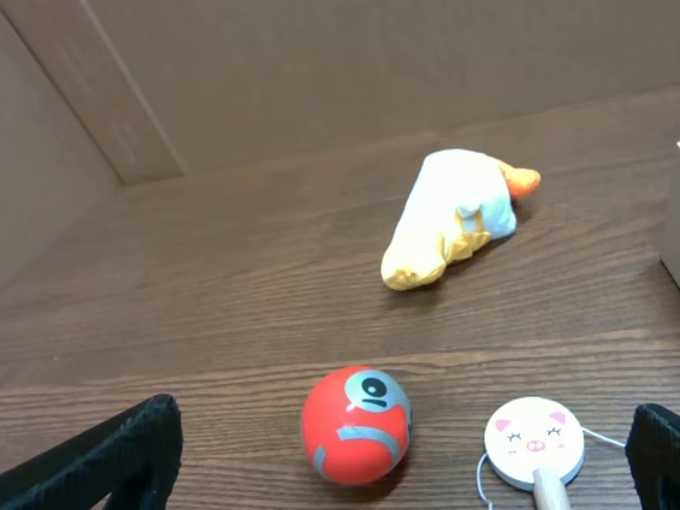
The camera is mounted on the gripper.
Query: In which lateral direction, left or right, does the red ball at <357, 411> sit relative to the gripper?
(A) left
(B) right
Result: (A) left
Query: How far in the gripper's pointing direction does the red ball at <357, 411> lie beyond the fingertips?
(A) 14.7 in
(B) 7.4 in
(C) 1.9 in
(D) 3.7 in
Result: (D) 3.7 in
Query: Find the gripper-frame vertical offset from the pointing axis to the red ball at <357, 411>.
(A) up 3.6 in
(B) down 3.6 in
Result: (B) down 3.6 in
